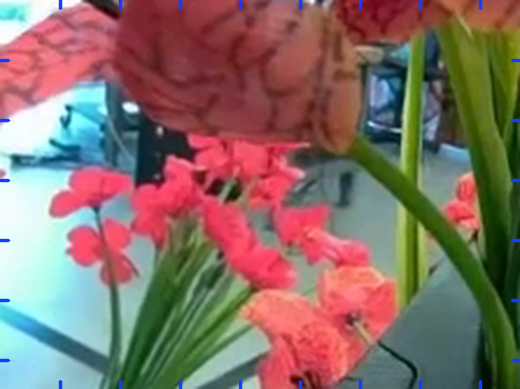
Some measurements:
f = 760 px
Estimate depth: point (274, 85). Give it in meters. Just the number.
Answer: 0.07
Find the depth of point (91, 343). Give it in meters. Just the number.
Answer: 2.50
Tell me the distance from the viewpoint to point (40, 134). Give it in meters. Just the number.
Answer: 4.53
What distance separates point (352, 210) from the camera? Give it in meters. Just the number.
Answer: 3.93
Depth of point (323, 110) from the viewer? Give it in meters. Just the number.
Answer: 0.07
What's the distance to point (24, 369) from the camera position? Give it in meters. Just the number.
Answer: 2.39
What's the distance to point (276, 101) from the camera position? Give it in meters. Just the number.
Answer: 0.07
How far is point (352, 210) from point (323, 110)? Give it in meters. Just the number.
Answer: 3.89
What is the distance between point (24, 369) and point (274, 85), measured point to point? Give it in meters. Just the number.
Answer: 2.46
